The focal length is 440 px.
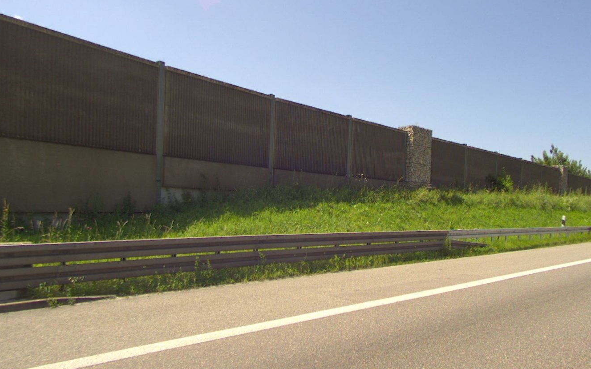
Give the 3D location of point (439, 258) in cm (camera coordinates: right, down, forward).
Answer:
(448, 224, 1363)

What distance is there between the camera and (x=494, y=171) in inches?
1275

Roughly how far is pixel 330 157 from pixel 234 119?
557 centimetres

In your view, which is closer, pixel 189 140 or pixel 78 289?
pixel 78 289

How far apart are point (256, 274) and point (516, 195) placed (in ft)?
86.9

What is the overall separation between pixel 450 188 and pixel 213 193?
52.3ft

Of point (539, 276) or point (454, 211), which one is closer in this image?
point (539, 276)

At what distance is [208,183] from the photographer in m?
15.3

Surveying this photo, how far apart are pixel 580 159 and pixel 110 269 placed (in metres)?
56.6

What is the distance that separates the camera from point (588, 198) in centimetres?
4181

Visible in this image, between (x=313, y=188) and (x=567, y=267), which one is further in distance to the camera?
(x=313, y=188)

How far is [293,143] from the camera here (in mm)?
18424

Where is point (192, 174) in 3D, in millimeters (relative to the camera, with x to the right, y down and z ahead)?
(-3463, -310, 14810)

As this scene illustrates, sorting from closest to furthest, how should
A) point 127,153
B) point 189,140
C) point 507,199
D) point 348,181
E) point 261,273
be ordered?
point 261,273 → point 127,153 → point 189,140 → point 348,181 → point 507,199

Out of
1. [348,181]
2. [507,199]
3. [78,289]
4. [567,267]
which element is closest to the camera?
[78,289]

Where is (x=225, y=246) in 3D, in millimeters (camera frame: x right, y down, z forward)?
(-1462, 1241, 9181)

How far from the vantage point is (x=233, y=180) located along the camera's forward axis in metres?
16.1

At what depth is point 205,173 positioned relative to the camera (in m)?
15.1

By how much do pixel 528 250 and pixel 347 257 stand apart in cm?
934

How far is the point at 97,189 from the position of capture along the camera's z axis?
40.1ft

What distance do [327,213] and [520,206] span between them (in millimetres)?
19164

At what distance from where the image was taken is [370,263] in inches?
459

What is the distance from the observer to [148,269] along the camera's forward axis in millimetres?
8082
